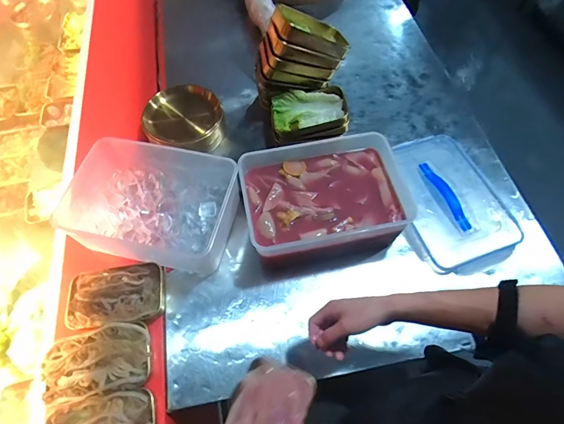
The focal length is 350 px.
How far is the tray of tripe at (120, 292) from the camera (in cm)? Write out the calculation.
Opposite edges: (66, 303), (165, 289)
True span ≈ 18.9 cm
Apparent span = √((165 - 66)² + (303 - 289)²) = 100 px
Distance from the camera = focal length × true span / apparent span = 350 × 18.9 / 100 = 66.1 cm
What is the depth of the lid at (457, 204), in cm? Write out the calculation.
Opposite edges: (421, 138), (472, 262)
True span ≈ 30.3 cm
Apparent span = √((472 - 421)² + (262 - 138)²) = 134 px
Distance from the camera = focal length × true span / apparent span = 350 × 30.3 / 134 = 79.1 cm
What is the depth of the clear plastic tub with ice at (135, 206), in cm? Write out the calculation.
Opposite edges: (68, 186), (233, 222)
True span ≈ 35.3 cm
Apparent span = √((233 - 68)² + (222 - 186)²) = 169 px
Distance from the camera = focal length × true span / apparent span = 350 × 35.3 / 169 = 73.1 cm
